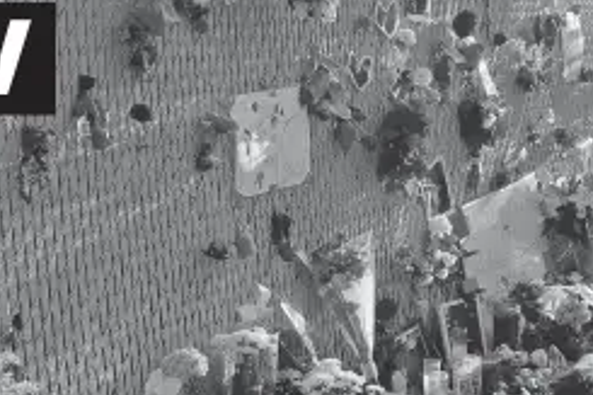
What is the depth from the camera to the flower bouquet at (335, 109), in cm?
573.4
